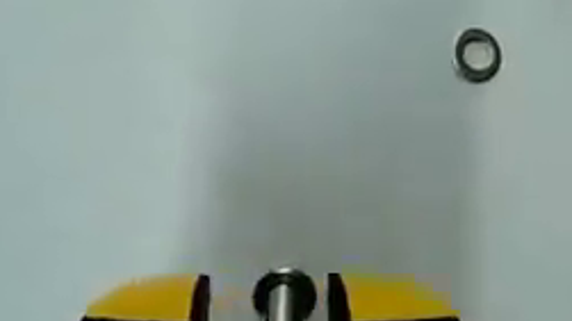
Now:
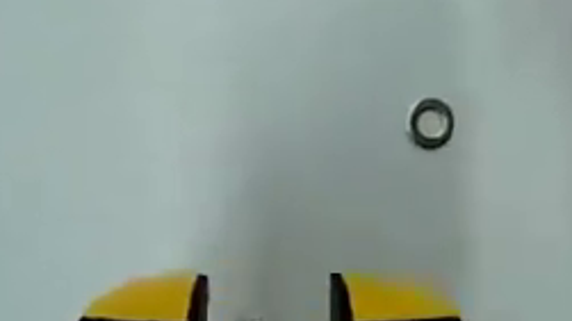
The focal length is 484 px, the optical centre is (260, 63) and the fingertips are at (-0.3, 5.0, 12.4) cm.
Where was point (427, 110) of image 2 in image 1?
[472, 41]
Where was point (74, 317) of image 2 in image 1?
[76, 317]
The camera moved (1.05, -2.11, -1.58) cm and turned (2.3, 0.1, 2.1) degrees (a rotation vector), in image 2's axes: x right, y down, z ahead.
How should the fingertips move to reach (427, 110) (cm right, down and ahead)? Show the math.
Match in image 1: (472, 41)
Lens distortion: noticeable, but triangulation still works here
Without the rotation = (472, 41) rotated by (-2.3, -0.1, -2.1) degrees = (470, 53)
Disparity in y = 53 - 110 = -57 px
Pixels from centre = 53 - 63 = -10 px
Depth = (focal length * move down - pixels from centre * move ahead) / disparity = (484 * (-2.11) - (-10) * (-1.58)) / (-57) = (-1021.24 - 15.8) / (-57) = -1037.04 / (-57) = 18.2 cm
Right of the camera ≈ 6.6 cm
Down from the camera ≈ 1.8 cm
Offset = (right, down, depth) - fingertips = (6.6, 1.8, 18.2) - (-0.3, 5.0, 12.4) = (6.9, -3.2, 5.8) cm
Would the fingertips close on that exact spot? no
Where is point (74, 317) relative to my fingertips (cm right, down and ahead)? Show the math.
Match in image 1: (76, 317)
Lens distortion: too large to triangulate
Depth by eye ≈ 17.0 cm
Right of the camera ≈ -7.7 cm
Down from the camera ≈ 10.6 cm
Offset = (right, down, depth) - fingertips = (-7.7, 10.6, 17.0) - (-0.3, 5.0, 12.4) = (-7.4, 5.6, 4.6) cm
Would the fingertips close on that exact spot? no
